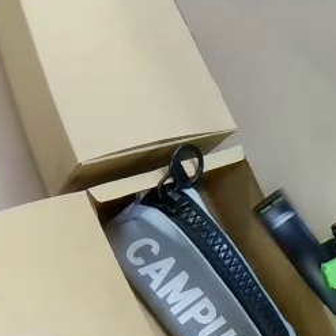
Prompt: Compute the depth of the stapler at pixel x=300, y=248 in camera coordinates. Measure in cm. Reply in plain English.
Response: Relative to the camera, the stapler at pixel x=300, y=248 sits at a depth of 39.9 centimetres.

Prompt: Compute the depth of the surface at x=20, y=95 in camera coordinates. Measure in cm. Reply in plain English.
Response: Relative to the camera, the surface at x=20, y=95 sits at a depth of 47.0 centimetres.

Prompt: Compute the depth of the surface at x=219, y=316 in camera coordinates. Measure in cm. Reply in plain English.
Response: Relative to the camera, the surface at x=219, y=316 sits at a depth of 41.5 centimetres.

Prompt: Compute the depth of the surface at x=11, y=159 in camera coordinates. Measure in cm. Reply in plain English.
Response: Relative to the camera, the surface at x=11, y=159 sits at a depth of 46.5 centimetres.

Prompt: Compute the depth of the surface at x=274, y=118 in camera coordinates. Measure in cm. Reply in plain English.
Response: Relative to the camera, the surface at x=274, y=118 sits at a depth of 67.5 centimetres.

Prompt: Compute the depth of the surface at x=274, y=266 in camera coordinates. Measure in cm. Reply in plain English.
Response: Relative to the camera, the surface at x=274, y=266 sits at a depth of 50.2 centimetres.

